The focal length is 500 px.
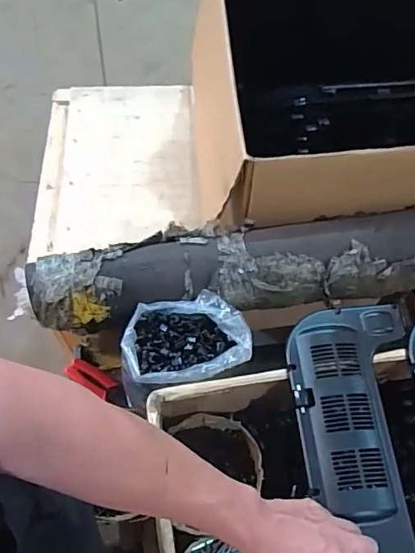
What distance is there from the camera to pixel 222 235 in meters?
0.783

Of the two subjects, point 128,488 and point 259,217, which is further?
point 259,217

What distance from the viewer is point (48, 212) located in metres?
1.076

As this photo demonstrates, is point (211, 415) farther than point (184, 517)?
Yes

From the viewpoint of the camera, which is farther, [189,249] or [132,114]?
[132,114]

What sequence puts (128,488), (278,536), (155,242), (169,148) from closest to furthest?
(128,488)
(278,536)
(155,242)
(169,148)

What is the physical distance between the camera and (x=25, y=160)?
6.776 feet

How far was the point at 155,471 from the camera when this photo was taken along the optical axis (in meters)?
0.420

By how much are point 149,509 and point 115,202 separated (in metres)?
0.745

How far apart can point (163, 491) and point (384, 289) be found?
19.99 inches

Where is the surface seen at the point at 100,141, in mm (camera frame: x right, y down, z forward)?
(-239, -294, 1147)

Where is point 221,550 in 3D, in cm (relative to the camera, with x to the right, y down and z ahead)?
(2.0, 38.5, 66.2)

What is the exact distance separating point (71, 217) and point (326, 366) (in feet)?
2.101

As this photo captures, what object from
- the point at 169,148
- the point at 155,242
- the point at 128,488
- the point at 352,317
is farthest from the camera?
the point at 169,148

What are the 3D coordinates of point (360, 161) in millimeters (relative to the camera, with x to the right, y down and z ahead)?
(217, -160, 748)

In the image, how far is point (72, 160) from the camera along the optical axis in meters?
1.132

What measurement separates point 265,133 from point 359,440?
63.2cm

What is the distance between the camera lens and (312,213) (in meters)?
0.813

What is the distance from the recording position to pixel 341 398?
2.072ft

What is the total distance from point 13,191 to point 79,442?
1.786 meters

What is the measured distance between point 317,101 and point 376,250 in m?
0.349

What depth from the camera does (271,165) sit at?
735 millimetres

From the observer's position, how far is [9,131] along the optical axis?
85.44 inches
